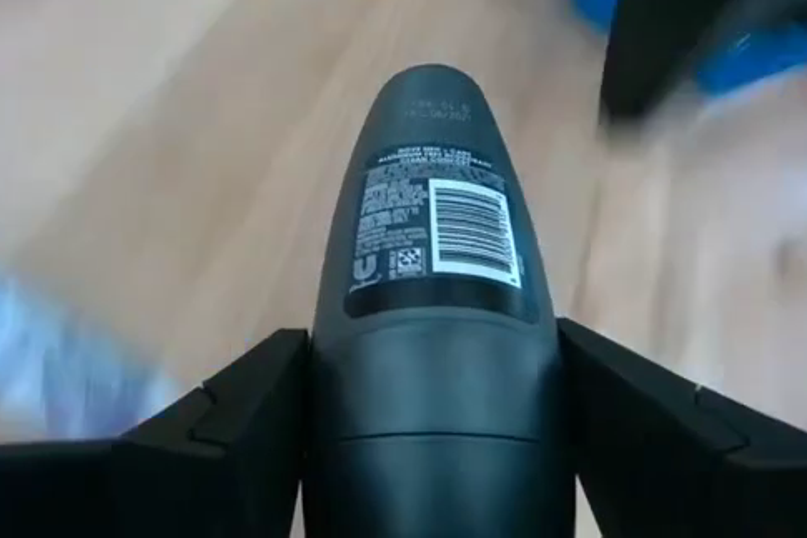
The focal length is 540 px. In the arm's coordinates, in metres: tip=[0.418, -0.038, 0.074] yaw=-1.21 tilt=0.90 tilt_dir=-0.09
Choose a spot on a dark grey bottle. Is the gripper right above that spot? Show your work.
Dark grey bottle: at (438, 264)
Spot straight below the gripper: (432, 338)
Error right in the picture ≈ -0.013 m
Error up in the picture ≈ 0.005 m
Picture right, in the arm's axes = (cos(yaw), sin(yaw)) = (cos(-1.21), sin(-1.21)) = (0.353, -0.936)
Picture up, in the arm's axes = (-sin(yaw), cos(yaw)) = (0.936, 0.353)
Move = error right * picture right + error up * picture up = -0.013 * (0.353, -0.936) + 0.005 * (0.936, 0.353) = (0.000, 0.014) m
New position = tip + move = (0.418, -0.038) + (0.000, 0.014) = (0.418, -0.024) m
Distance to move = sqrt(0.000^2 + 0.014^2) = 0.014 m
Lined up (within 0.02 m)? 0.014 < 0.02, so yes
